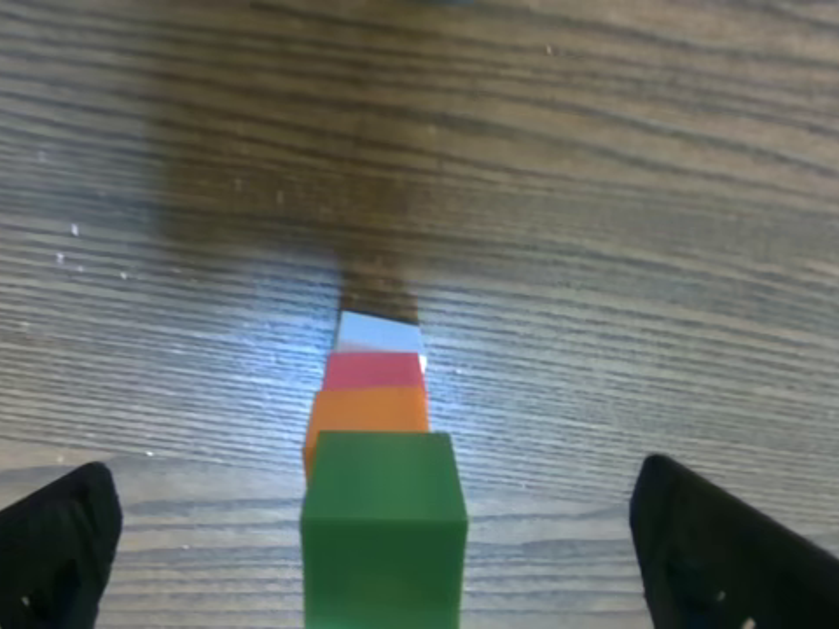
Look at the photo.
how far do I still have to push forward to be even with the orange cube near column 387, row 409
(in m)
0.029 metres
how far left or right do the fingers have to go to be in line with the orange cube near column 387, row 409
(in m)
right 0.005 metres
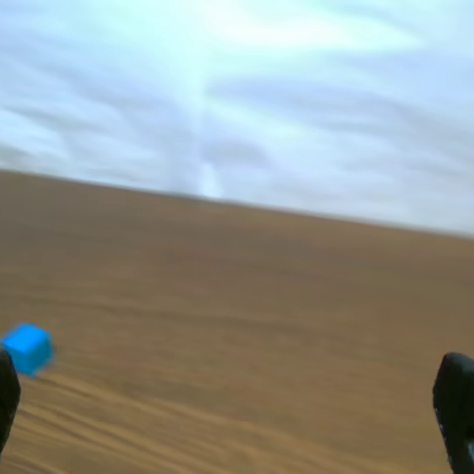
how far do I still have to push forward to be even with the small matte blue cube
(in m)
0.184 metres
how far left or right do the fingers have to go to be in line with the small matte blue cube
(in m)
left 0.158 metres
